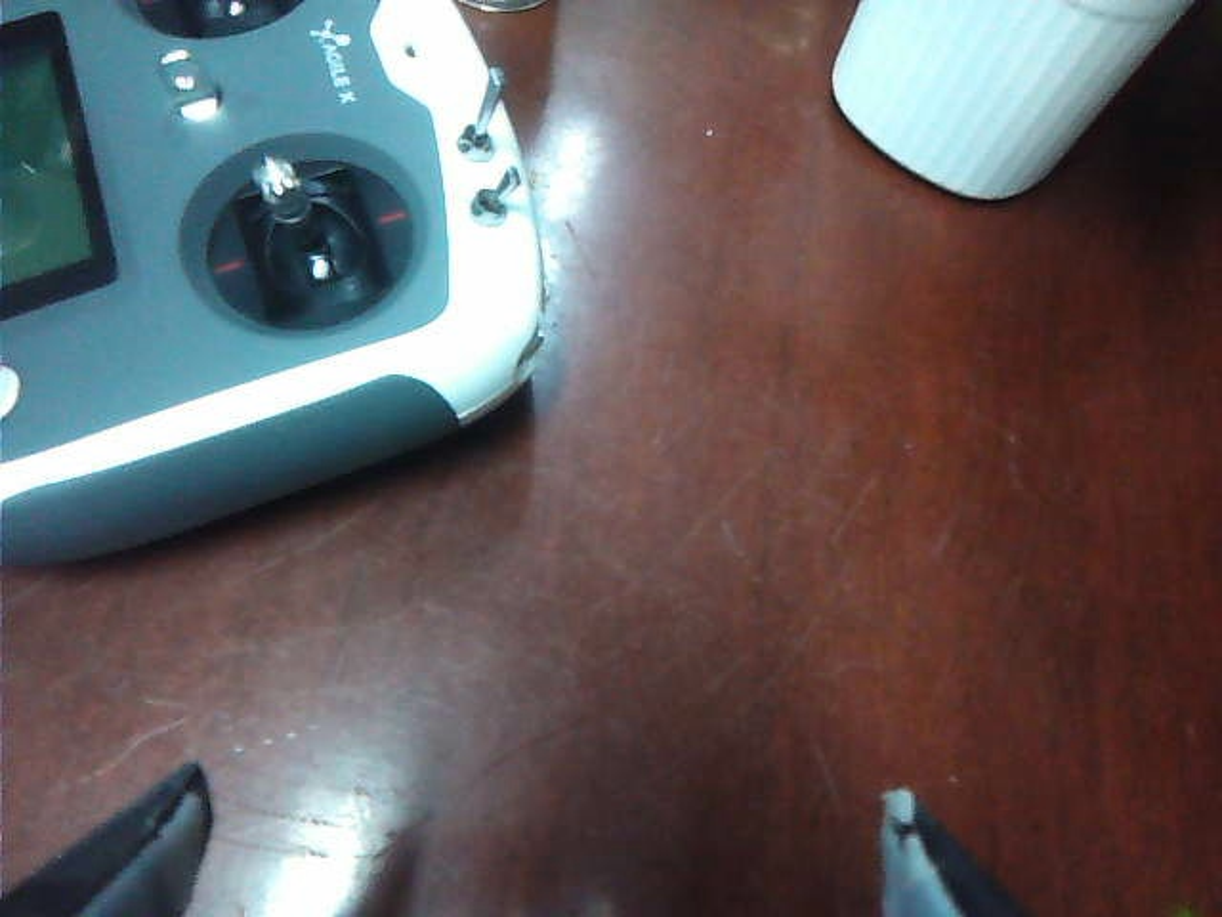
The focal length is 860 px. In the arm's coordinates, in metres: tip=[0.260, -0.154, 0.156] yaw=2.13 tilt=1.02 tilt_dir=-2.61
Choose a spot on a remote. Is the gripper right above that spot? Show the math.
Remote: pixel (251, 251)
Spot straight below the gripper: (553, 883)
Error right in the picture ≈ -0.076 m
Error up in the picture ≈ 0.122 m
Picture right, in the arm's axes = (cos(yaw), sin(yaw)) = (cos(2.13), sin(2.13)) = (-0.531, 0.848)
Picture up, in the arm's axes = (-sin(yaw), cos(yaw)) = (-0.848, -0.531)
Move = error right * picture right + error up * picture up = -0.076 * (-0.531, 0.848) + 0.122 * (-0.848, -0.531) = (-0.063, -0.129) m
Target = tip + move = (0.260, -0.154) + (-0.063, -0.129) = (0.197, -0.283) m
Length of the move = sqrt((-0.063)^2 + (-0.129)^2) = 0.144 m
Lined up (within 0.02 m)? 0.144 >= 0.02, so no
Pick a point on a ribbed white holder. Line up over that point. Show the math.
Ribbed white holder: pixel (1003, 85)
Spot straight below the gripper: (553, 883)
Error right in the picture ≈ 0.120 m
Error up in the picture ≈ 0.215 m
Picture right, in the arm's axes = (cos(yaw), sin(yaw)) = (cos(2.13), sin(2.13)) = (-0.531, 0.848)
Picture up, in the arm's axes = (-sin(yaw), cos(yaw)) = (-0.848, -0.531)
Move = error right * picture right + error up * picture up = 0.120 * (-0.531, 0.848) + 0.215 * (-0.848, -0.531) = (-0.246, -0.012) m
Target = tip + move = (0.260, -0.154) + (-0.246, -0.012) = (0.014, -0.166) m
Length of the move = sqrt((-0.246)^2 + (-0.012)^2) = 0.246 m
Lined up already (within 0.02 m)? 0.246 >= 0.02, so no
